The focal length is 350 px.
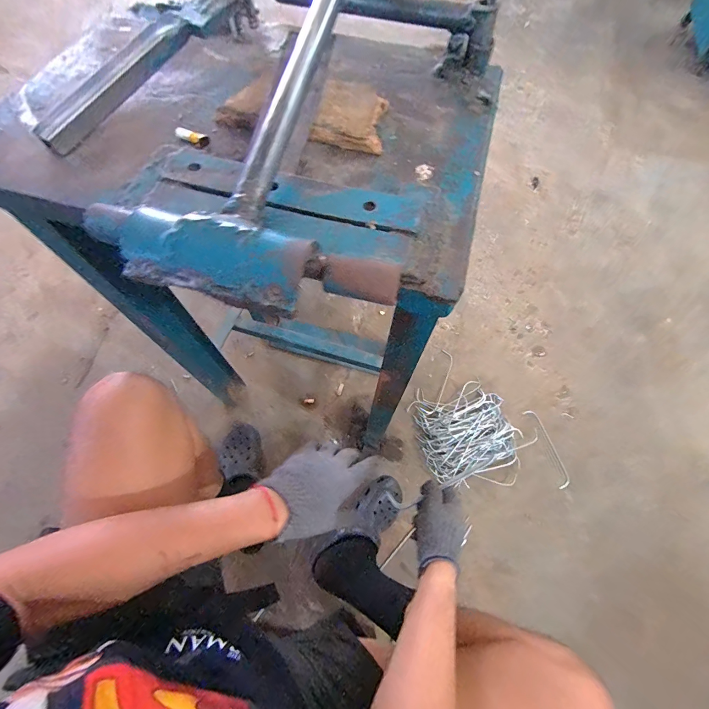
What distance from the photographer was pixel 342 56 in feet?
1.156

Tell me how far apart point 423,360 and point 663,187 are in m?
1.181

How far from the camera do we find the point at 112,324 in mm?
1055

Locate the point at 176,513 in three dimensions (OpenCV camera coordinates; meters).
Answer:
(-0.197, 0.176, 0.392)

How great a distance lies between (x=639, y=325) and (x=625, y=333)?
5.3cm

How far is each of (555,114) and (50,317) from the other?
1897 mm

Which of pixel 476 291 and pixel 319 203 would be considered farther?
pixel 476 291

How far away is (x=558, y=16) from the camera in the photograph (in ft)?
5.872

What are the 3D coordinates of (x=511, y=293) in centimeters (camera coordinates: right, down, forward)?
(47.7, -18.6, 107.8)

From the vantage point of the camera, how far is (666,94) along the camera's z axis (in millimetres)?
1532

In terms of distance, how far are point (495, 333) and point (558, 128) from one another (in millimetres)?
940

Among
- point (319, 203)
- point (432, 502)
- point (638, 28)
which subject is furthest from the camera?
point (638, 28)

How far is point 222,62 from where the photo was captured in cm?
36.0

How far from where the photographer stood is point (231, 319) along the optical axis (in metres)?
0.808

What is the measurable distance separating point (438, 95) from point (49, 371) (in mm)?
1253

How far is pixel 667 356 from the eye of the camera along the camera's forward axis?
96.2 cm

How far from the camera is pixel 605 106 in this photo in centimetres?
139.0

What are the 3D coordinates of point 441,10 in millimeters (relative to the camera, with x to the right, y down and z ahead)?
(77, -303, 312)

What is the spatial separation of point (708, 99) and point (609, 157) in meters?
0.667

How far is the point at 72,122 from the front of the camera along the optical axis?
0.953 ft

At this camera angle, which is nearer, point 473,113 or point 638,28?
point 473,113

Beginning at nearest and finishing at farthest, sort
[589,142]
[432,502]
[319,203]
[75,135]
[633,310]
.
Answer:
1. [319,203]
2. [75,135]
3. [432,502]
4. [633,310]
5. [589,142]

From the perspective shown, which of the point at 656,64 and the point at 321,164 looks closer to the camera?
the point at 321,164
